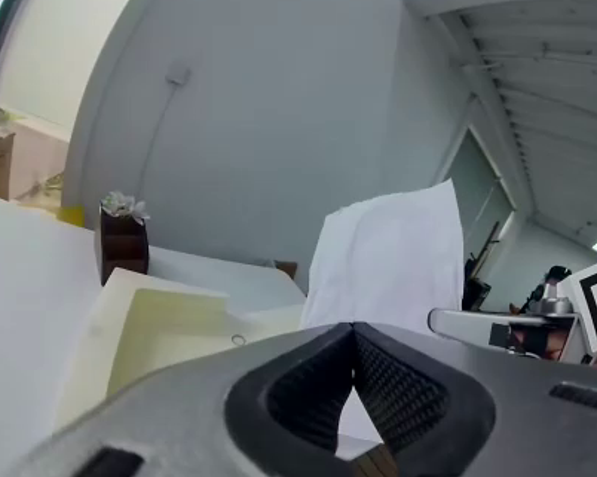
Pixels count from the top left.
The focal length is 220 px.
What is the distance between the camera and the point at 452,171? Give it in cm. 186.5 cm, roughly.
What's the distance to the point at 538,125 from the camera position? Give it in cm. Estimated at 131.6 cm.
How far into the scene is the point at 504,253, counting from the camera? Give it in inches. Depth: 133.1 in.
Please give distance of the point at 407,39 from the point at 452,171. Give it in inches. It's about 55.0 in.
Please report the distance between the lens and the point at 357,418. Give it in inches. 13.1 in, roughly.
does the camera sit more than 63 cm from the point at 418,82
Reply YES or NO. YES.
